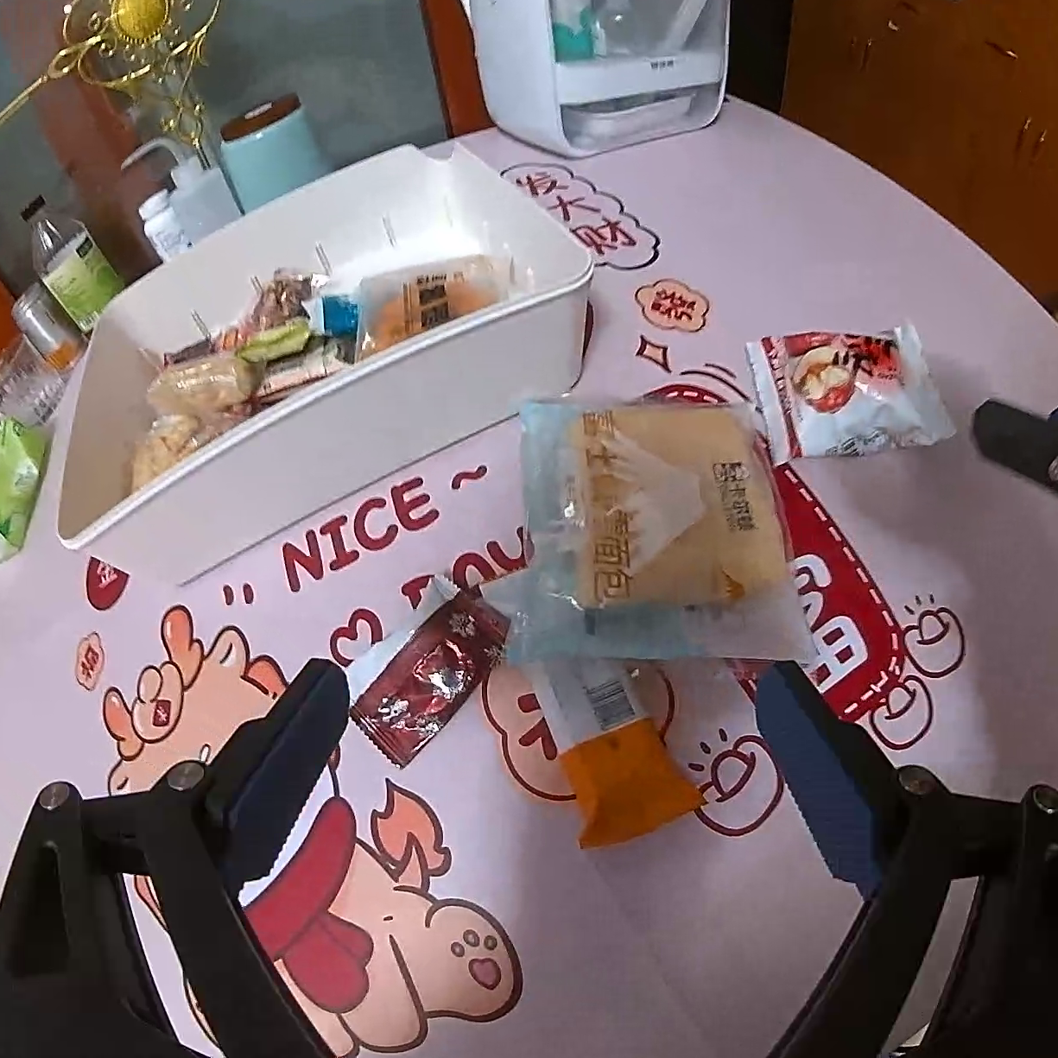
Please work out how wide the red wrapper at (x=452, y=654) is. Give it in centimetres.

about 3.5 centimetres

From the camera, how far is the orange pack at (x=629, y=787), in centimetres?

about 18.0 centimetres

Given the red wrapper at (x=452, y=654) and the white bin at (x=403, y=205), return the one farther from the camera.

the white bin

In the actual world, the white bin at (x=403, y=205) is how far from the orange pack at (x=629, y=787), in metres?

about 0.429 metres

